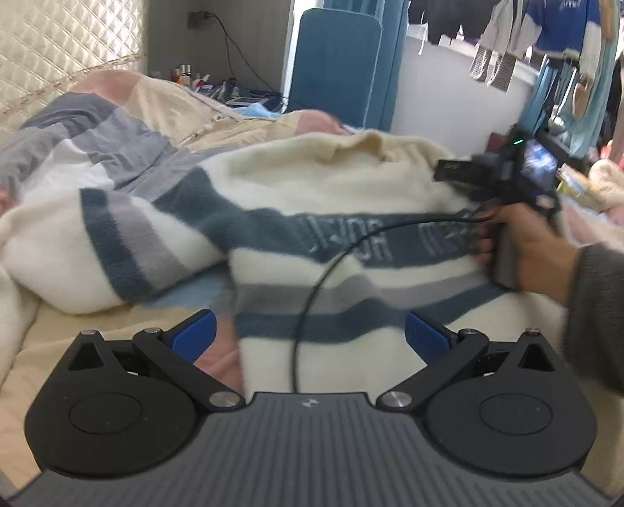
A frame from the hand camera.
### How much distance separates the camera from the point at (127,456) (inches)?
1.4 inches

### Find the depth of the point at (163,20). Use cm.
73.9 centimetres

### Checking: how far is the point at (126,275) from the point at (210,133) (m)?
0.398 metres

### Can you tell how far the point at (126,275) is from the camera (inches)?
8.5 inches

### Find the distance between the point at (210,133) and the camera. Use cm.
52.4 centimetres

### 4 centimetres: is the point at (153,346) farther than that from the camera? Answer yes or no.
Yes

